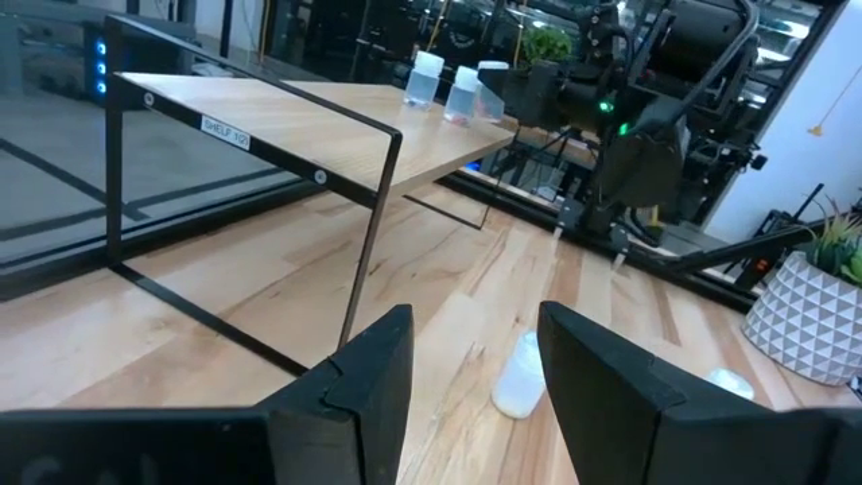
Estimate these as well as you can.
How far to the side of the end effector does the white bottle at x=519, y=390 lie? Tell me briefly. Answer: About 5 cm to the right.
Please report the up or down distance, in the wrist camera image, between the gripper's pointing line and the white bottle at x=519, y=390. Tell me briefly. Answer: Should be 15 cm down.
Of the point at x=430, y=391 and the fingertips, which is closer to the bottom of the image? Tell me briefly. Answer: The point at x=430, y=391 is nearer the bottom of the image than the fingertips.
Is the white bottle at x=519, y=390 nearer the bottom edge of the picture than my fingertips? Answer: Yes.
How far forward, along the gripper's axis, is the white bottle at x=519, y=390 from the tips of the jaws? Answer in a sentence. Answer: It's 17 cm.
